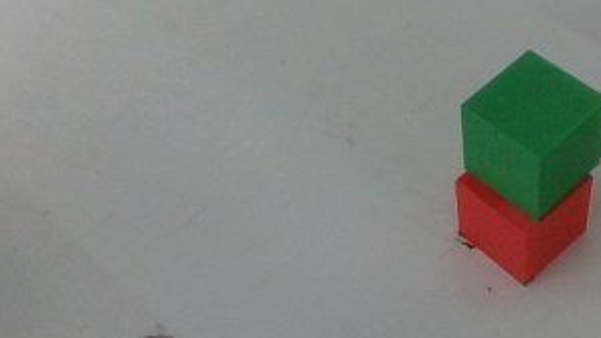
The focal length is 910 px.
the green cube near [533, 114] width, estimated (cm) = 6.6
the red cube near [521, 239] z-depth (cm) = 45.1
